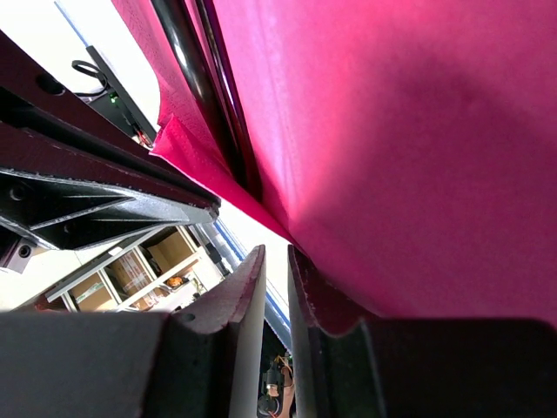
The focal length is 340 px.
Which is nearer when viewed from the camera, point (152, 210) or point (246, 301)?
point (246, 301)

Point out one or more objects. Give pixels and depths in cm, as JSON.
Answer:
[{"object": "napkin", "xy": [409, 139], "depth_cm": 5.5}]

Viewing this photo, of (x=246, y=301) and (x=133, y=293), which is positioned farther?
(x=133, y=293)

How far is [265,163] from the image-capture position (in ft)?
0.393

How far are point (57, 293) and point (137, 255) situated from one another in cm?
62.7

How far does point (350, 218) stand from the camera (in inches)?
3.50

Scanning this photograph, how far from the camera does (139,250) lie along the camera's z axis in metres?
2.740

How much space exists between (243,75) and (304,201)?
1.64 inches

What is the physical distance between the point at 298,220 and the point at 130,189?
6.9 centimetres

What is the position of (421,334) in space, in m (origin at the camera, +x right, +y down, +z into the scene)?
(0.014, 0.012, 0.033)

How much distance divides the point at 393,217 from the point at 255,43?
0.161 ft

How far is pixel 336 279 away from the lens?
12.5cm

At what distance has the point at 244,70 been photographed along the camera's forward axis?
8.9cm

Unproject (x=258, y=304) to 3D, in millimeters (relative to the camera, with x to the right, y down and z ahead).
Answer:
(-6, 28, 105)

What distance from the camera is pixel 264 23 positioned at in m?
0.068

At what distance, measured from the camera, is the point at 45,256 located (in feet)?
8.408

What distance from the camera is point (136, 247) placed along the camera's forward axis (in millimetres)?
2747

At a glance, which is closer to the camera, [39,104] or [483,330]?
[483,330]
